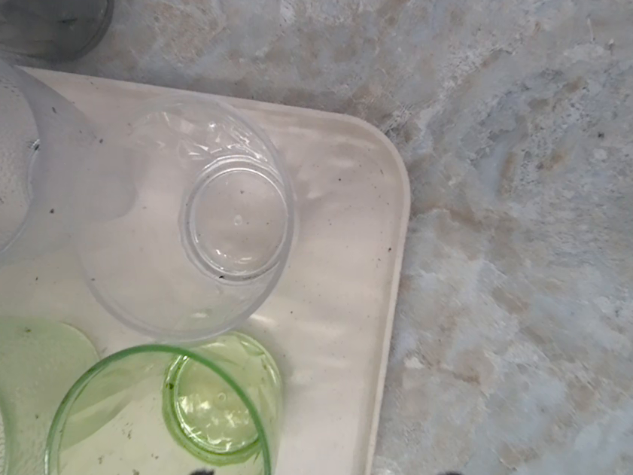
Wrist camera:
sensor-to-pixel (226,165) distance - 239 mm.
pixel (328,239) z-depth - 237 mm.
depth at pixel (602,307) - 228 mm.
pixel (230,292) camera distance - 241 mm.
range to pixel (445,330) - 235 mm.
est. distance pixel (328,239) to pixel (602,307) - 127 mm.
pixel (352,429) range from camera - 236 mm.
